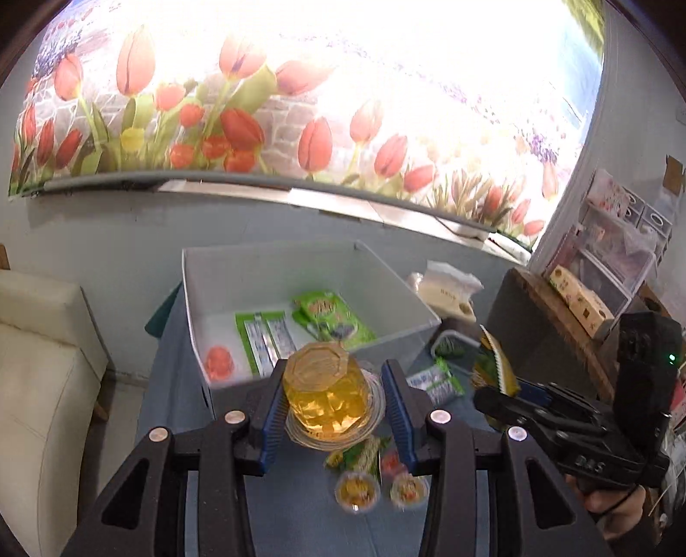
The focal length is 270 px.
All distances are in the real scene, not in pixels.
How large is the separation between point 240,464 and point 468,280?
0.464 m

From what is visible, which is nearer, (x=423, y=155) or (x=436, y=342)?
(x=436, y=342)

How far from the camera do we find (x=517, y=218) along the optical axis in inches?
25.74

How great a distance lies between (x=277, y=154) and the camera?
16.17 inches

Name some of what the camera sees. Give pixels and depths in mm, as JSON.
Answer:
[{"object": "green twin-pack", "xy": [265, 340], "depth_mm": 346}, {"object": "blue tablecloth", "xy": [178, 396], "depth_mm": 252}, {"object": "red jelly cup", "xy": [220, 364], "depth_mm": 295}, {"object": "yellow jelly cup", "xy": [328, 398], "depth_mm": 91}, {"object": "green packet", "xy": [358, 455], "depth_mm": 245}, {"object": "white box", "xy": [200, 327], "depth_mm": 346}]

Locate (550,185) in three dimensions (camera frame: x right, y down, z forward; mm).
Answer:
(619, -293, 583)

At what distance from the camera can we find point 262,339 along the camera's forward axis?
34.6cm

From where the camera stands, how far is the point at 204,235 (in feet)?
1.582

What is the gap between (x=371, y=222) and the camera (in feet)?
1.801

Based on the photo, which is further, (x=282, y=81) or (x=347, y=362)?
(x=282, y=81)

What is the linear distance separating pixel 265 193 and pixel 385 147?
252 millimetres

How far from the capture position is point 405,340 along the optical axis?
0.970 ft

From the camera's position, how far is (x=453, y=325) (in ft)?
1.390

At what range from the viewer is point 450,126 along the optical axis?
0.444m

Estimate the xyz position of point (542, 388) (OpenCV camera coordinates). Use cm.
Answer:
(16.5, 8.7, 15.9)

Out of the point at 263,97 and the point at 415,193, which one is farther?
the point at 415,193

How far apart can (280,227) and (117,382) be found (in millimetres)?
882

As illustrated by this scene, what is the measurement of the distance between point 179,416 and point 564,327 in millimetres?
800
